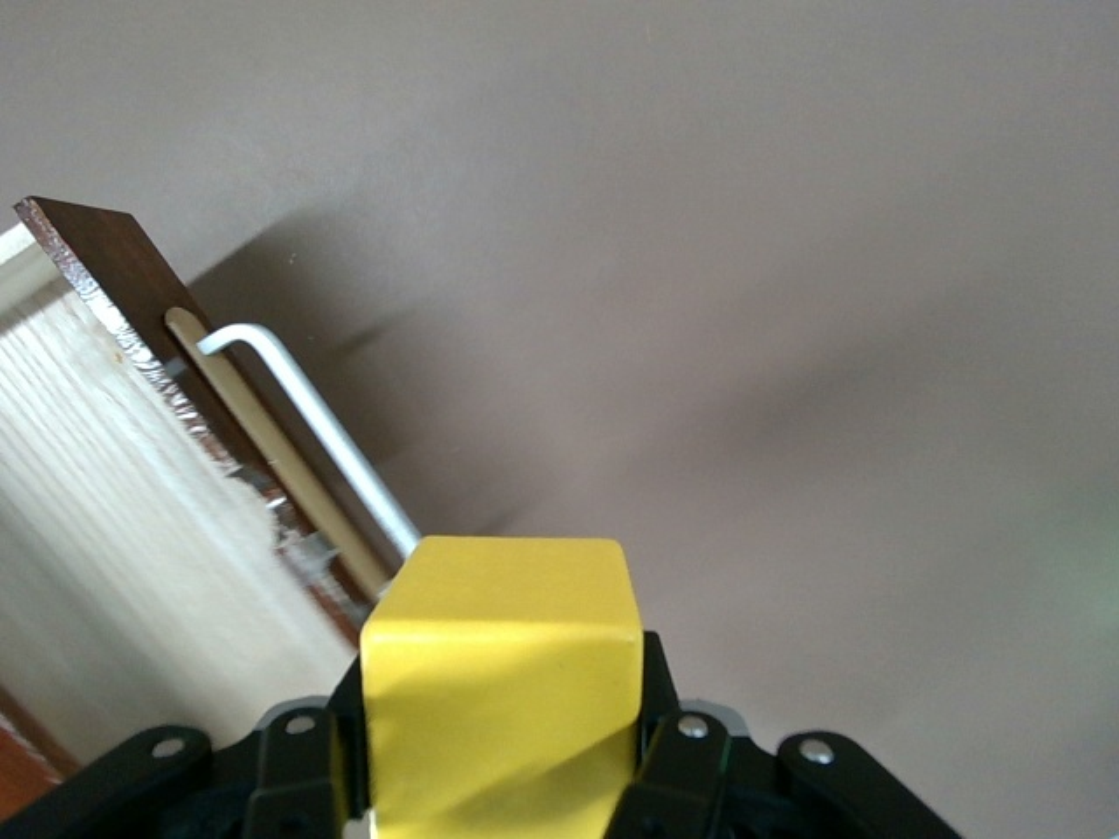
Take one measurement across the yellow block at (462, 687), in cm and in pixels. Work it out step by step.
Physical size ≈ 5.3 cm
Edges: (364, 687), (640, 687)
Apparent size = 640 - 364 = 276 px
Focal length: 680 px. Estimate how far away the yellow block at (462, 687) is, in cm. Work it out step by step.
Depth = focal length × physical size / apparent size = 680 × 5.3 / 276 = 13.1 cm
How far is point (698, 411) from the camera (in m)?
0.493
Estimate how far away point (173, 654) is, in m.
0.404
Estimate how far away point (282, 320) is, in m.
0.474
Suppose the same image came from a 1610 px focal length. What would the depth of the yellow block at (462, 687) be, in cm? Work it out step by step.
Depth = focal length × physical size / apparent size = 1610 × 5.3 / 276 = 30.9 cm
